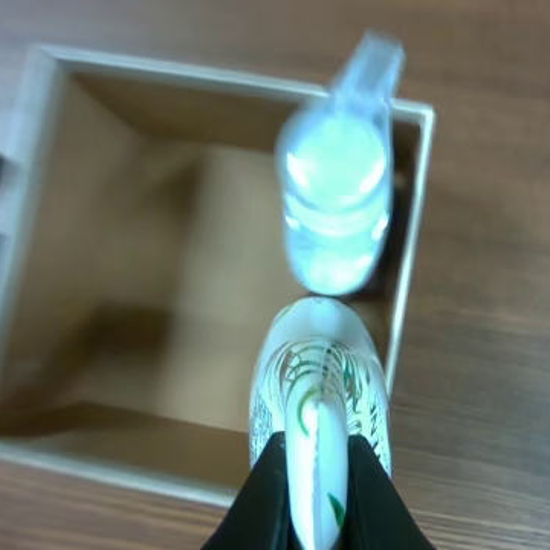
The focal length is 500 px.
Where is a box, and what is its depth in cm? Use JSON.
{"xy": [139, 284], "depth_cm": 32.3}
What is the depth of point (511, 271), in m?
0.314
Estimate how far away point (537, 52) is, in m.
0.324
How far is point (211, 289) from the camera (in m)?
0.320
